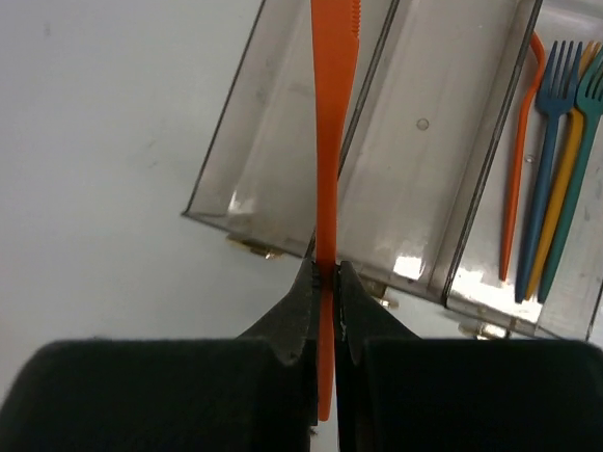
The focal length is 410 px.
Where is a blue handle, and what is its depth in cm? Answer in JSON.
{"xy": [543, 182], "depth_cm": 27.2}
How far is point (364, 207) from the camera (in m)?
0.29
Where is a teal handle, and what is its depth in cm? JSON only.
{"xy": [592, 122], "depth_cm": 27.1}
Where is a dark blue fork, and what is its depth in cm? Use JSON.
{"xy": [554, 99], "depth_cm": 27.6}
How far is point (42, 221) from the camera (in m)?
0.32
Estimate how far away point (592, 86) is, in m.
0.28
